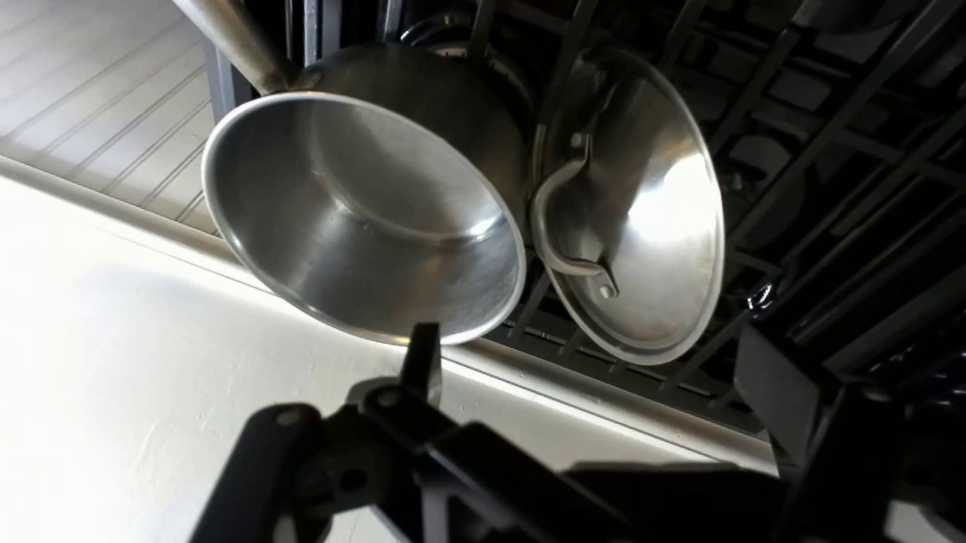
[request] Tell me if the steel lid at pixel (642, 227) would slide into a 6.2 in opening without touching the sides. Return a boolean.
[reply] True
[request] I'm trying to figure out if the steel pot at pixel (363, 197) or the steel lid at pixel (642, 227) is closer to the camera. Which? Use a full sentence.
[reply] Measured from the camera, the closer of the steel pot at pixel (363, 197) and the steel lid at pixel (642, 227) is the steel lid.
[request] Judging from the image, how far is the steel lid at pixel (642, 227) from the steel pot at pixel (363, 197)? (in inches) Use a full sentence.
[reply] Measured point to point, the steel lid at pixel (642, 227) and the steel pot at pixel (363, 197) are 8.6 in apart.
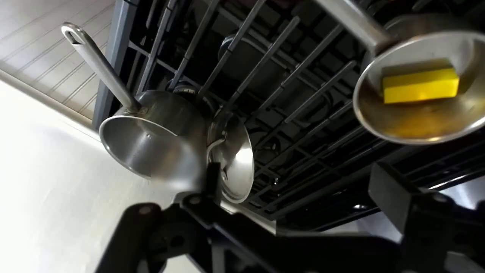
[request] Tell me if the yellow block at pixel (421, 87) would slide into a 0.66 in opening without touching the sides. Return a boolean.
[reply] False
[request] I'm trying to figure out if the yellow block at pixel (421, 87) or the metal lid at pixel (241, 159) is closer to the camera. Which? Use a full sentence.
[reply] Measured from the camera, the closer of the yellow block at pixel (421, 87) and the metal lid at pixel (241, 159) is the yellow block.
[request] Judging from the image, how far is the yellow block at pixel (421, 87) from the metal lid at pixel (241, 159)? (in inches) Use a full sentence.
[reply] Measured point to point, the yellow block at pixel (421, 87) and the metal lid at pixel (241, 159) are 11.6 in apart.
